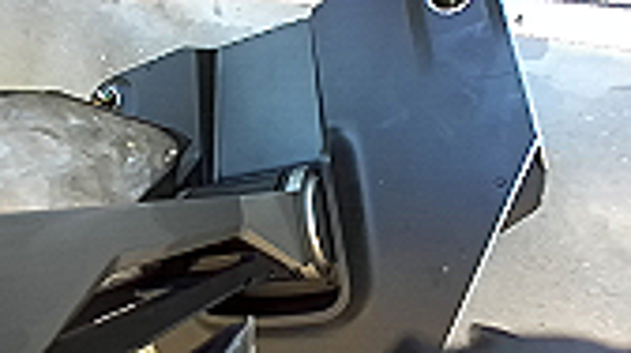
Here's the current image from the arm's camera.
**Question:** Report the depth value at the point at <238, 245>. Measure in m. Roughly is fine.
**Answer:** 0.28

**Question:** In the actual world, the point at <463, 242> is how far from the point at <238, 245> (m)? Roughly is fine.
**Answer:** 0.23

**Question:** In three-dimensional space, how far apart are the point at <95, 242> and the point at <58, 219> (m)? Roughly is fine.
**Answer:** 0.02

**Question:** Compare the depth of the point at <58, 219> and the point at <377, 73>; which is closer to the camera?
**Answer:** point at <58, 219>

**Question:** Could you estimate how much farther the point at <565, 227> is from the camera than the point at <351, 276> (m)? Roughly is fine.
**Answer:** 0.20

